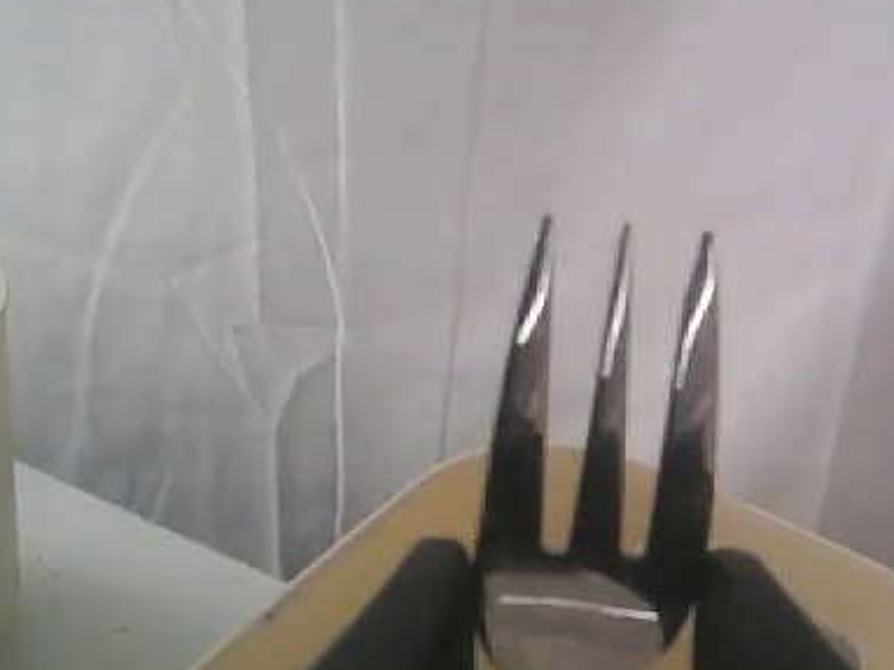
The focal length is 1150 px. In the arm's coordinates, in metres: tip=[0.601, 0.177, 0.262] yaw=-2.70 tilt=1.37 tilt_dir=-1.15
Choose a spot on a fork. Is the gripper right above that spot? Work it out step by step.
Fork: pixel (580, 617)
Spot straight below the gripper: (580, 620)
Gap right in the image ≈ 0.000 m
Gap up in the image ≈ -0.005 m
Image right, in the arm's axes = (cos(yaw), sin(yaw)) = (cos(-2.70), sin(-2.70)) = (-0.904, -0.427)
Image up, in the arm's axes = (-sin(yaw), cos(yaw)) = (0.427, -0.904)
Move = gap right × image right + gap up × image up = 0.000 × (-0.904, -0.427) + (-0.005) × (0.427, -0.904) = (-0.002, 0.005) m
Goal = tip + move = (0.601, 0.177) + (-0.002, 0.005) = (0.599, 0.182) m
Length of the move = √((-0.002)² + 0.005²) = 0.005 m
Lined up (within 0.02 m)? 0.005 < 0.02, so yes
